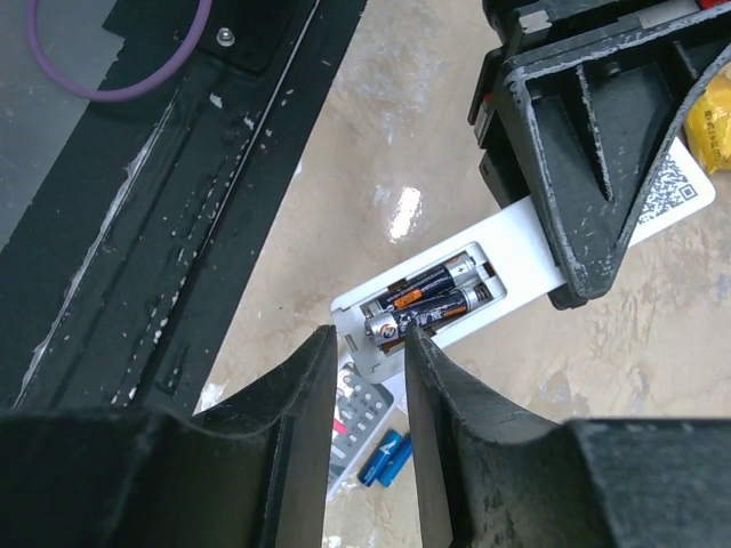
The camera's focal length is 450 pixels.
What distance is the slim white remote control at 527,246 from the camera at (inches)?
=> It's roughly 6.5 in from the lens.
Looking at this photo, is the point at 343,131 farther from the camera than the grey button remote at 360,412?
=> Yes.
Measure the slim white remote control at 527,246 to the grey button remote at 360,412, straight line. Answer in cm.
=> It's about 19.5 cm.
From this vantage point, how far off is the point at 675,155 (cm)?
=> 16.6 cm.
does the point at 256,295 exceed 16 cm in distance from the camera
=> Yes.
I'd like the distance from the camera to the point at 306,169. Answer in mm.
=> 353 mm, roughly.
